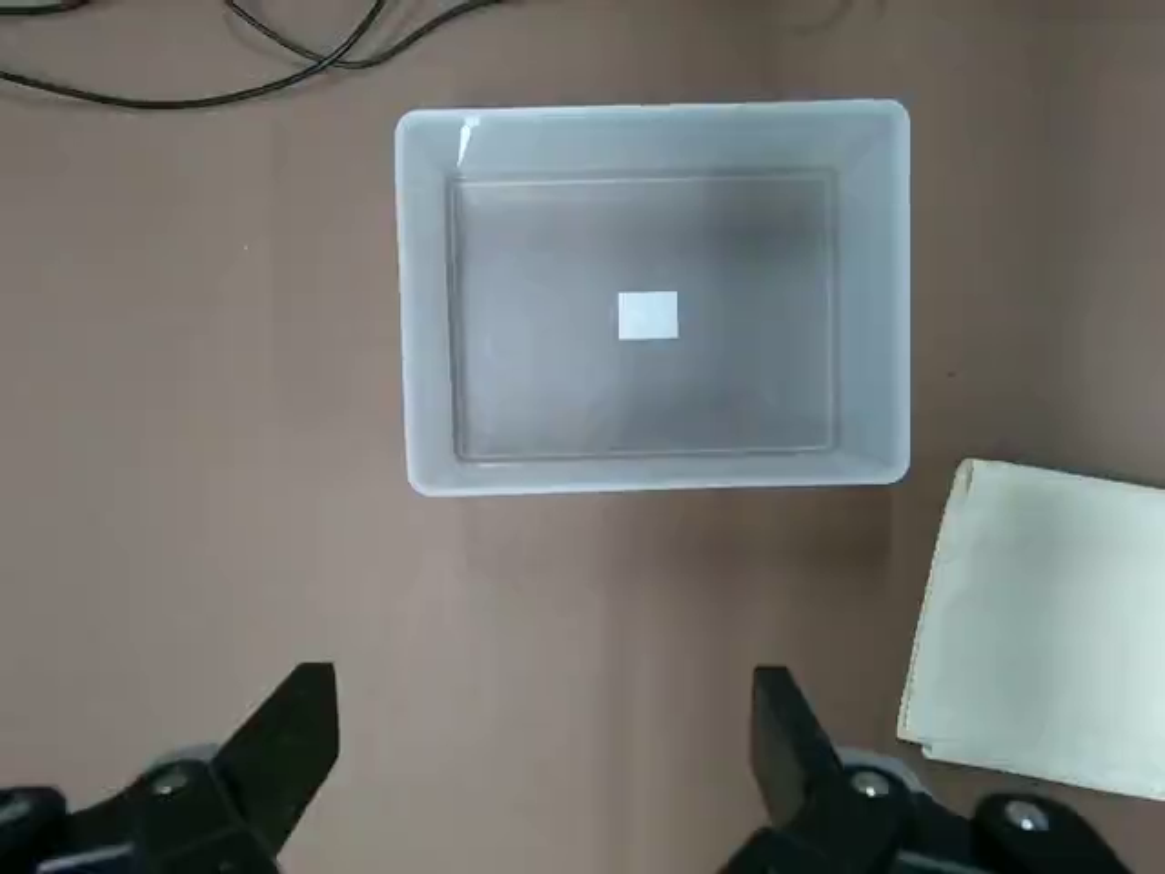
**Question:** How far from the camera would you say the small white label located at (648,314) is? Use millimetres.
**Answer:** It's roughly 548 mm from the lens.

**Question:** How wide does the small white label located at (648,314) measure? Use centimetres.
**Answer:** 4.4 cm or so.

